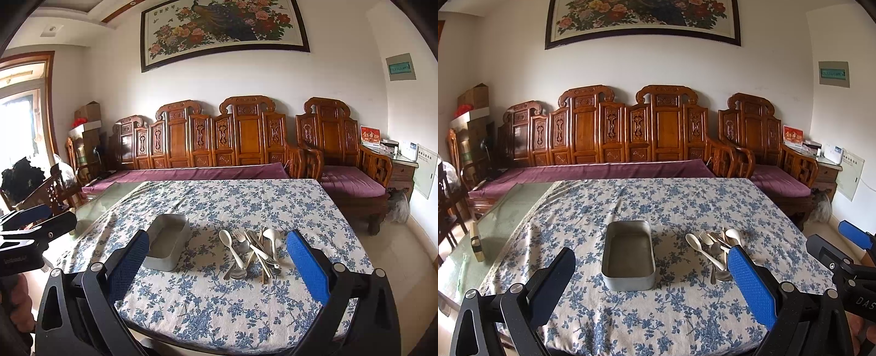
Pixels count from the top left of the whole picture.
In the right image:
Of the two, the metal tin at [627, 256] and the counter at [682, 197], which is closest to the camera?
the metal tin
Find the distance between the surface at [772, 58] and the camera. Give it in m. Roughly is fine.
1.39m
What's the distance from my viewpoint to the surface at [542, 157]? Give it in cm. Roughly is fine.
152cm
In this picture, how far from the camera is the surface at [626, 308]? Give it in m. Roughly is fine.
0.33m
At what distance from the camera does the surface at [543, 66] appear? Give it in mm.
1330mm
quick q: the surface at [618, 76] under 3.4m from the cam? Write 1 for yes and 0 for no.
1
